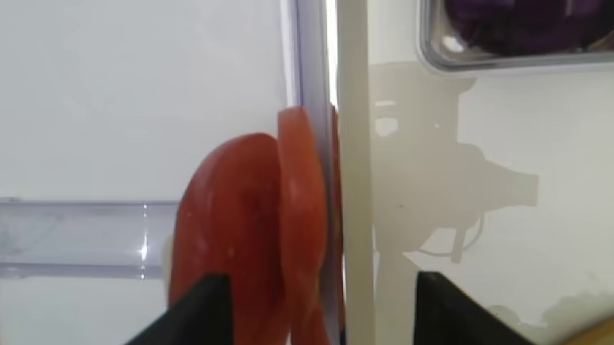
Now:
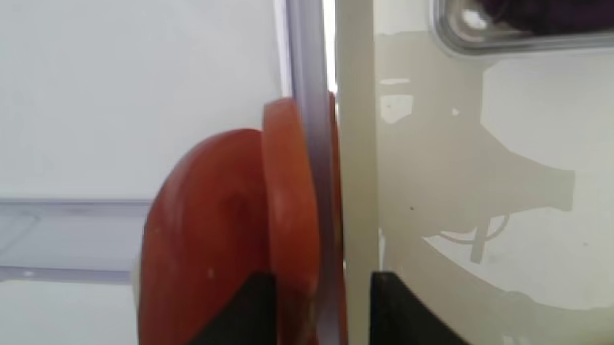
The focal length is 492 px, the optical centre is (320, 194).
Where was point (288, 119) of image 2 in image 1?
[300, 122]
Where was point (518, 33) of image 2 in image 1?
[489, 55]
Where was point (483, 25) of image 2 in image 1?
[460, 49]
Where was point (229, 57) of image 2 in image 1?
[242, 75]
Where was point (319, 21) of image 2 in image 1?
[321, 45]
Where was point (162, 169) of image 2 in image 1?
[177, 173]
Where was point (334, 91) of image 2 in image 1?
[336, 104]
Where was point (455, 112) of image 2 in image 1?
[437, 125]
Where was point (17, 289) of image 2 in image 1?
[35, 285]
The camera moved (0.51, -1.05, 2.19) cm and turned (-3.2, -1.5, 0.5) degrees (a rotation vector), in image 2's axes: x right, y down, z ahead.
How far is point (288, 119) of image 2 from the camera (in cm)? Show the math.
Match in image 1: (300, 122)
Lens distortion: small
Corrected for the turn = (300, 122) rotated by (3.2, 1.5, -0.5) degrees = (312, 94)
Shift in y = 94 − 119 = -25 px
Pixels from centre = 94 − 194 = -100 px
Depth = (focal length × move down − pixels from centre × move ahead) / shift = (492 × (-1.05) − (-100) × 2.19) / (-25) = (-516.6 − (-219)) / (-25) = -297.6 / (-25) = 11.9 cm
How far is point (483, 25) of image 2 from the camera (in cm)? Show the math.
Match in image 1: (460, 49)
Lens distortion: small
Corrected for the turn = (460, 49) rotated by (3.2, 1.5, -0.5) degrees = (475, 16)
Shift in y = 16 − 25 = -9 px, too small to triangulate
Depth by eye ≈ 14.6 cm
